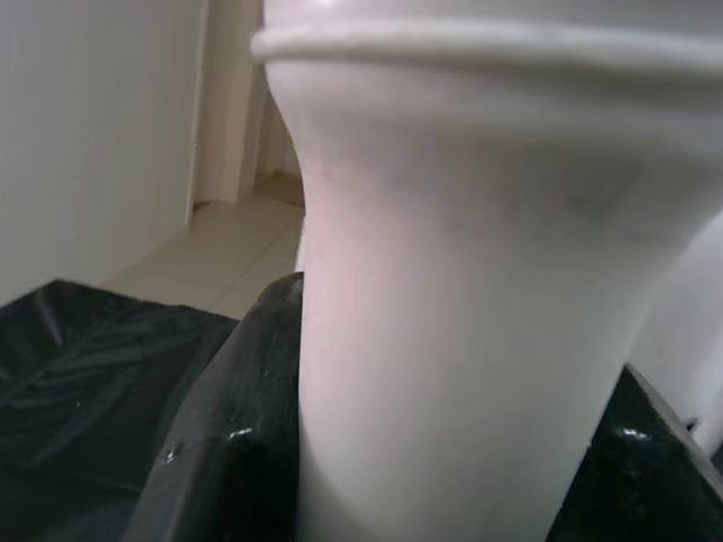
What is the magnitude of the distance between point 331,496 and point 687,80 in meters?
0.060

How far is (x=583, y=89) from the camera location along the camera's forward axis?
4.7 cm

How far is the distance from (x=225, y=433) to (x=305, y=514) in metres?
0.016

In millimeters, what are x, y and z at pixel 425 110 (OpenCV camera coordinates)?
(7, -18, 52)

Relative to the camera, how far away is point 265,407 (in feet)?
0.184

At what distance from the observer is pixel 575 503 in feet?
0.193

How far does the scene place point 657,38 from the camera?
0.045 meters

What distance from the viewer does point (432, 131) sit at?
0.172 ft

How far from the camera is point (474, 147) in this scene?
0.052m

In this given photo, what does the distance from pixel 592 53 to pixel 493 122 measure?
11mm

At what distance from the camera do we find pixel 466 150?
0.171ft

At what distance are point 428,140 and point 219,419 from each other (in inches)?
1.59

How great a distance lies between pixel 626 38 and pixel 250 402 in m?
0.056

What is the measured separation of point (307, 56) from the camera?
55 mm

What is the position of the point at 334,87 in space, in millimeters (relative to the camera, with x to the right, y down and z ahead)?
(-3, -22, 55)

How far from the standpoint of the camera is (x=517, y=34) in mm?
47

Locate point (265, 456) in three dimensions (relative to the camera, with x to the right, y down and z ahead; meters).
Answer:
(-0.011, 0.022, 0.054)
